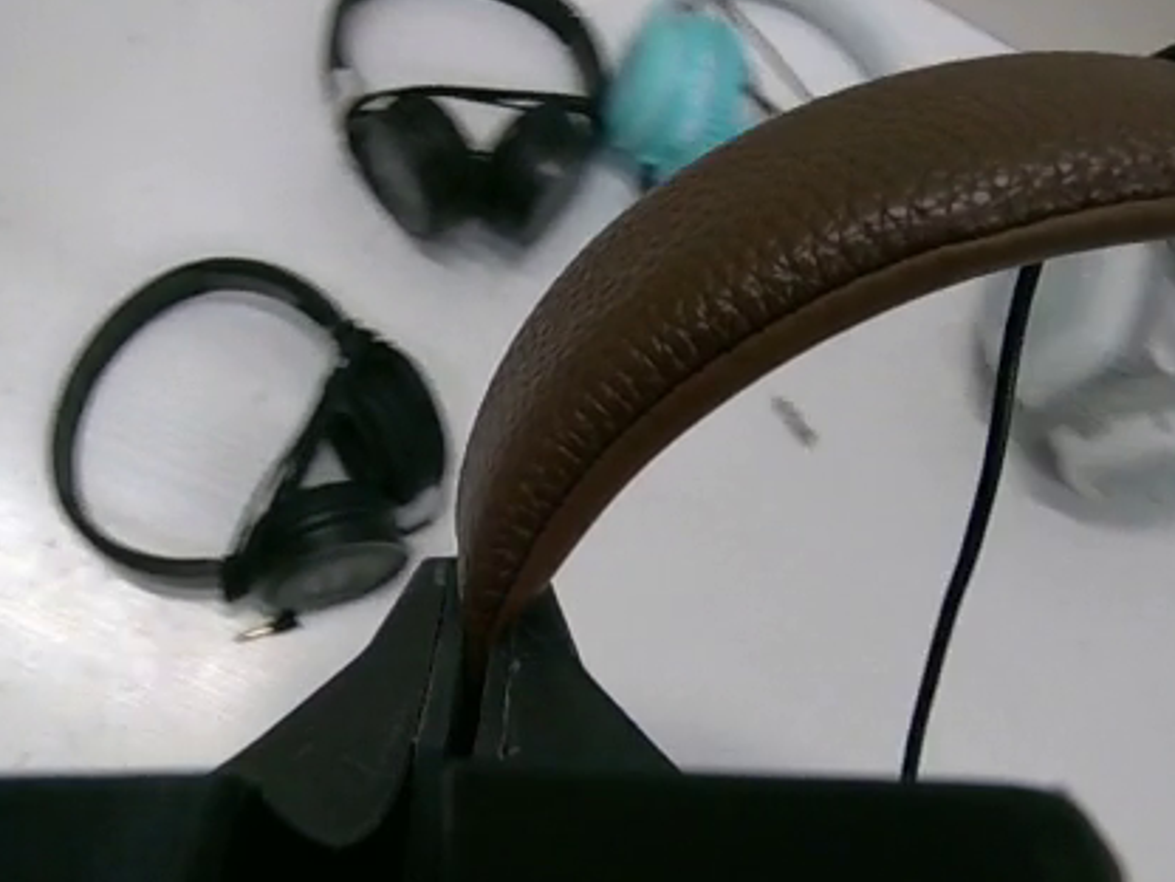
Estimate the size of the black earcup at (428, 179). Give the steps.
Physical size ≈ 6.4 cm
Edge pixels: (379, 105), (457, 223)
Size in pixels = √((457 - 379)² + (223 - 105)²) = 141 px
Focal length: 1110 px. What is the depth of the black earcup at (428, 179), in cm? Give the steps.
Depth = focal length · physical size / size in pixels = 1110 · 6.4 / 141 = 50.4 cm
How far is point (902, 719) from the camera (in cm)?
56.4
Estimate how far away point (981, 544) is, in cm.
59.5
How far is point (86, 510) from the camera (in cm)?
48.2
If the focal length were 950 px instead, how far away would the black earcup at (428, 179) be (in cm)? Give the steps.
Depth = focal length · physical size / size in pixels = 950 · 6.4 / 141 = 43.1 cm
